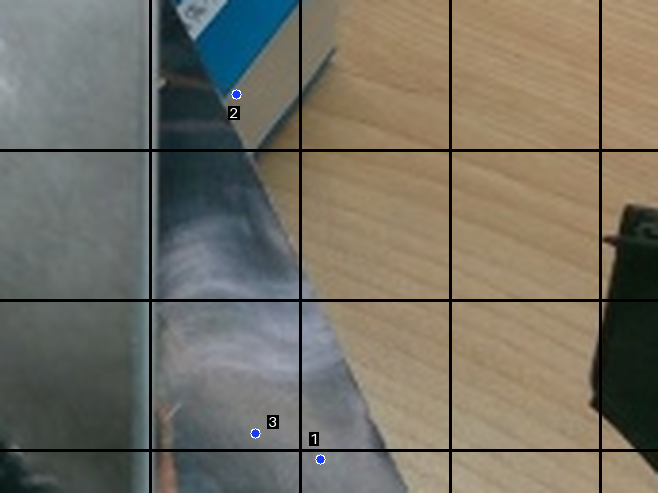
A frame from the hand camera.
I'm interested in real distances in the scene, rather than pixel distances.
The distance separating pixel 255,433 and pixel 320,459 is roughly 0.9 cm.
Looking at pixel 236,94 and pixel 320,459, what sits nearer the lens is pixel 320,459.
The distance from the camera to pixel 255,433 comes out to 11.4 cm.
